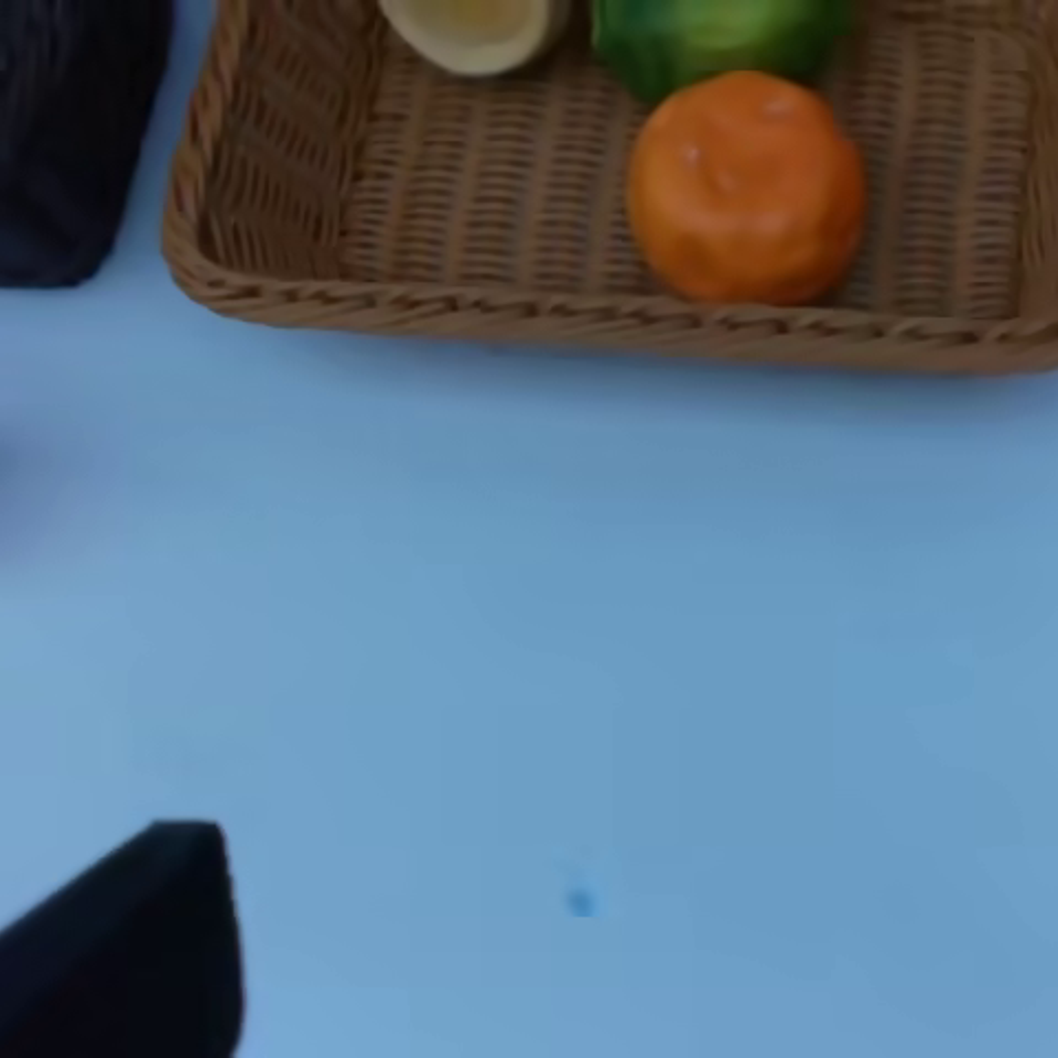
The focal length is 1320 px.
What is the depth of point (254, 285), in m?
0.399
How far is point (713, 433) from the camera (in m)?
0.443
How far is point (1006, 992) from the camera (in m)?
0.372
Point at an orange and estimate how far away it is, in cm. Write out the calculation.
Pixel: (743, 166)
Edge pixels: (629, 180), (865, 194)
Size in the image = √((865 − 629)² + (194 − 180)²) = 236 px
True size ≈ 7.2 cm
Depth = focal length × true size / size in the image = 1320 × 7.2 / 236 = 40.3 cm
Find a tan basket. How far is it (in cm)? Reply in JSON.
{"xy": [362, 188], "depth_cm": 47.2}
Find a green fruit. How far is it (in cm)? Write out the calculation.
Pixel: (664, 45)
Edge pixels: (598, 51), (832, 51)
Size in the image = 832 − 598 = 234 px
True size ≈ 7.6 cm
Depth = focal length × true size / size in the image = 1320 × 7.6 / 234 = 42.9 cm
